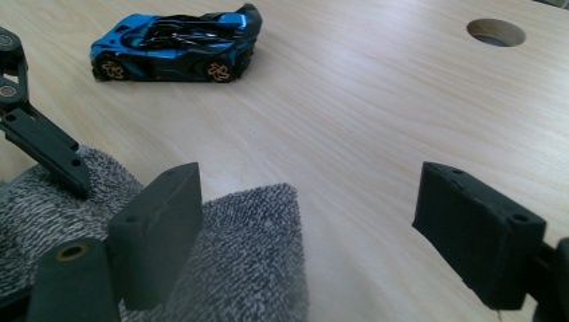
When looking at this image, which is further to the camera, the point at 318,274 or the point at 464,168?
the point at 464,168

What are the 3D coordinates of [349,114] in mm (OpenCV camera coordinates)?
(48, -33, 212)

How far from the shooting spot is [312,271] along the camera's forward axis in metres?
0.147

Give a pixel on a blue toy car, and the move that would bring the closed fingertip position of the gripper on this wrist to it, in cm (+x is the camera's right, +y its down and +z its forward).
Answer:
[175,44], offset (-9.4, -9.7, 11.5)

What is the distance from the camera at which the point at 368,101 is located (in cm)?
22.0

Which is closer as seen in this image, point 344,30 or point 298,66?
point 298,66

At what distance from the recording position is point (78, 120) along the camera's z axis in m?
0.221

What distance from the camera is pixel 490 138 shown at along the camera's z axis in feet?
0.638

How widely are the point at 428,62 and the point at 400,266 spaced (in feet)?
0.594

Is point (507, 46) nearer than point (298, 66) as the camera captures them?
No

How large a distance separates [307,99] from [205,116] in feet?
0.255

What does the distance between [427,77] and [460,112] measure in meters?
0.043

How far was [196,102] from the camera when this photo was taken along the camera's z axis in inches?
8.92

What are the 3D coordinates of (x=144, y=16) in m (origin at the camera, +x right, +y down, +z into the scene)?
(-0.126, -0.130, 0.261)

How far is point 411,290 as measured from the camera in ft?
0.460

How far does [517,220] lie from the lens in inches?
2.43

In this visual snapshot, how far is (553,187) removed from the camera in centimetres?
17.1

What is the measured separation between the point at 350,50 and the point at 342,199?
153mm

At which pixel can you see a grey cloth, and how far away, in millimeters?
(247,269), 103 millimeters

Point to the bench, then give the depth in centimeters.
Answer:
[376,113], 21.2 centimeters
